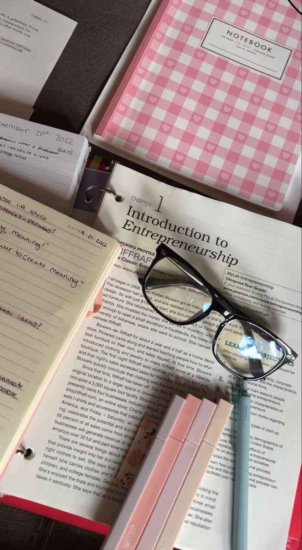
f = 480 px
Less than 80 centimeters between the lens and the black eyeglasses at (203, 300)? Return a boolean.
true
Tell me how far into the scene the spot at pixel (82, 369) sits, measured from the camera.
36.3 centimeters or so.
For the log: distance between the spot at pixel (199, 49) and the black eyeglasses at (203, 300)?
Straight line: 22.4 centimeters.
